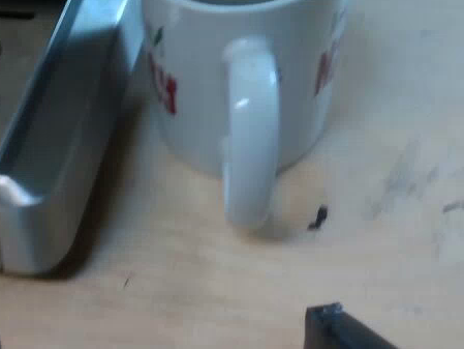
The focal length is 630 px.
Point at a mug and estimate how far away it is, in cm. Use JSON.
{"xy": [248, 58], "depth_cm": 21.7}
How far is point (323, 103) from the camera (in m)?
0.27
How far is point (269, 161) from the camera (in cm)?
22.2
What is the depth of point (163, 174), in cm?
29.9
